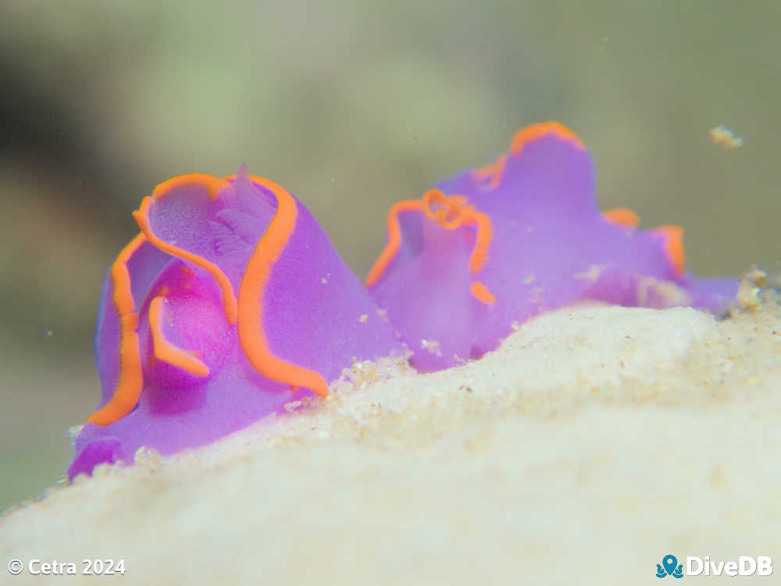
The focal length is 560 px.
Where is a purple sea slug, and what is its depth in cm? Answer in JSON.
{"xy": [522, 253], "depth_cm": 3.6}
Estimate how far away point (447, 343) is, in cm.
3.2
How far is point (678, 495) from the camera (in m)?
0.016
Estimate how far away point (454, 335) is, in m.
0.032
